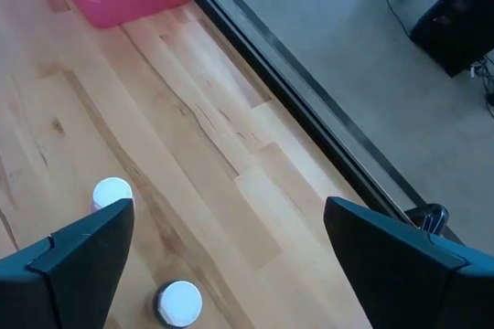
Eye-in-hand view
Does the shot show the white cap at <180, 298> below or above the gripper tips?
below
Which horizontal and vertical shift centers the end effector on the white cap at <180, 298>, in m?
left by 0.029; down by 0.093
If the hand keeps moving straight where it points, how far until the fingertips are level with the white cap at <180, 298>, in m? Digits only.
0.051
